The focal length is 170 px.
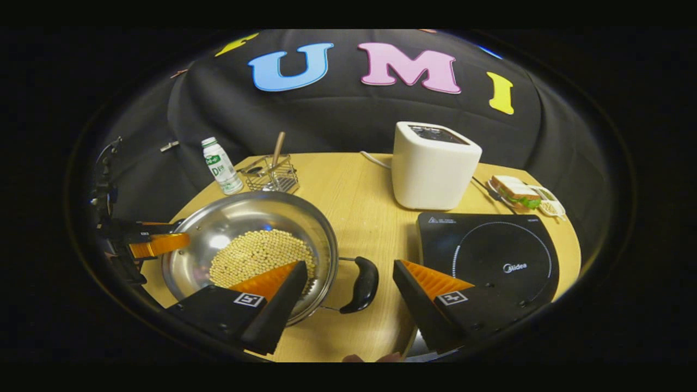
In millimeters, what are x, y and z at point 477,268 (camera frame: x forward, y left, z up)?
(138, -160, -83)

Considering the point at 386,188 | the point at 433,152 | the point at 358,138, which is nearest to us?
the point at 433,152

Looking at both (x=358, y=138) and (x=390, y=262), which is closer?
(x=390, y=262)

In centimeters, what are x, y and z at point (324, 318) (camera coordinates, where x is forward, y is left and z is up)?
(15.6, 3.0, -15.3)

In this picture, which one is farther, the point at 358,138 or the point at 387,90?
the point at 358,138

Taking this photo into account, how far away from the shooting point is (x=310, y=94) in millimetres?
408

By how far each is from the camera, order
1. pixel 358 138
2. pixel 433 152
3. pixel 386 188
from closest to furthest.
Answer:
pixel 433 152 → pixel 386 188 → pixel 358 138

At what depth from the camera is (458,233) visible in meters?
0.19

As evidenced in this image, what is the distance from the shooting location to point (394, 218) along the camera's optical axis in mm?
282

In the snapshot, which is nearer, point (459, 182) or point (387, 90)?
point (459, 182)

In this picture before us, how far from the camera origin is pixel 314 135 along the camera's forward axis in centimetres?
55.4

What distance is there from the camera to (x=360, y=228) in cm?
27.1

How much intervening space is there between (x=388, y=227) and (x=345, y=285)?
127 millimetres

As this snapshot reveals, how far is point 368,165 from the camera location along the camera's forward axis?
0.44 meters

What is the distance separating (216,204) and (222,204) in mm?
13

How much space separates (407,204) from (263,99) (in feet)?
2.19

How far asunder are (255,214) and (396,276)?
0.22 meters

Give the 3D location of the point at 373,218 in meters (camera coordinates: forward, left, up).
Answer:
(0.287, -0.043, -0.018)

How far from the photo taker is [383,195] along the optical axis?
33.4 centimetres

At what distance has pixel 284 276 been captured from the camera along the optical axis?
0.369ft

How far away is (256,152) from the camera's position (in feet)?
2.11

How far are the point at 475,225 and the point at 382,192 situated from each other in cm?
20.6

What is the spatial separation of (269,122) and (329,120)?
25.4 centimetres
